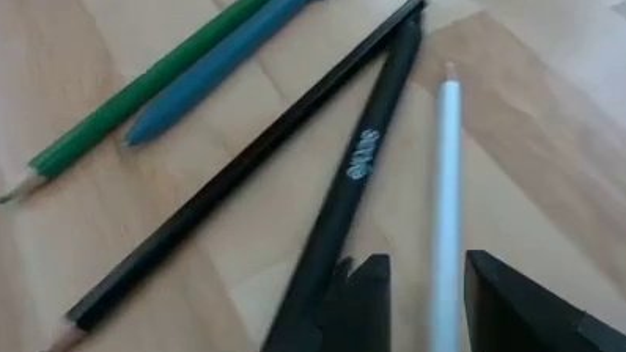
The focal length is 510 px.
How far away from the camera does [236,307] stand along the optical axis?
0.444 ft

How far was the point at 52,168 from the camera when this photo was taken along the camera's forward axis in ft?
0.539

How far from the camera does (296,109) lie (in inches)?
6.72

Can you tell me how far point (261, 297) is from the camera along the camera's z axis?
13.6cm

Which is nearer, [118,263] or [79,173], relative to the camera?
[118,263]

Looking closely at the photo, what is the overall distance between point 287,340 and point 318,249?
0.220 feet

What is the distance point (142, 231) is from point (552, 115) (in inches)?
5.31

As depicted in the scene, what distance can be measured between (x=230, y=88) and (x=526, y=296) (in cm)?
13.4

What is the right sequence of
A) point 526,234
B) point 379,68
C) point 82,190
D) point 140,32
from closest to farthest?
point 526,234 < point 82,190 < point 379,68 < point 140,32

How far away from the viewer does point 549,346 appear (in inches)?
2.38

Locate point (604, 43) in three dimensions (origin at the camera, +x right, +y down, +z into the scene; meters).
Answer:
(0.112, -0.051, 0.183)

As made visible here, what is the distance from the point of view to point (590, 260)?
0.132 metres

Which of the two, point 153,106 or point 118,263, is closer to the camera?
point 118,263

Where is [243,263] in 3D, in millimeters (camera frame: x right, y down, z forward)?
(-19, 24, 143)

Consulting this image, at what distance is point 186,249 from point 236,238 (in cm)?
1.4

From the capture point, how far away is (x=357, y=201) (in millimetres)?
145

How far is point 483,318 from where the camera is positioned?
0.282ft

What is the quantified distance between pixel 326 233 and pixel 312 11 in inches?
4.21

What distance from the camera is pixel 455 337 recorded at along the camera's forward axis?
0.406 ft

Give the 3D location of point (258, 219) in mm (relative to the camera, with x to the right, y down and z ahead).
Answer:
(-15, 13, 151)

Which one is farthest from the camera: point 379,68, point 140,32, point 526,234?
point 140,32

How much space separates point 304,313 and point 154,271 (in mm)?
45

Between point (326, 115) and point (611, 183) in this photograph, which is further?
point (326, 115)
